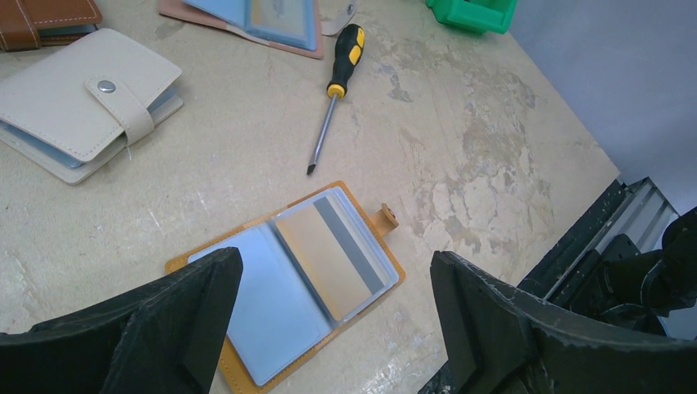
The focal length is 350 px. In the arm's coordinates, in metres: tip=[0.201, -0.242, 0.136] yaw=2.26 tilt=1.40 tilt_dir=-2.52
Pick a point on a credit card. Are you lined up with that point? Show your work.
Credit card: pixel (333, 258)
Going straight down, the gripper lands at: (273, 315)
Error right in the picture: about 0.038 m
Error up in the picture: about 0.045 m
Picture right, in the arm's axes = (cos(yaw), sin(yaw)) = (cos(2.26), sin(2.26)) = (-0.636, 0.772)
Picture up, in the arm's axes = (-sin(yaw), cos(yaw)) = (-0.772, -0.636)
Move = error right * picture right + error up * picture up = 0.038 * (-0.636, 0.772) + 0.045 * (-0.772, -0.636) = (-0.059, 0.001) m
Target = tip + move = (0.201, -0.242) + (-0.059, 0.001) = (0.142, -0.241) m
Length of the move = sqrt((-0.059)^2 + 0.001^2) = 0.059 m
Lined up (within 0.02 m)? 0.059 >= 0.02, so no
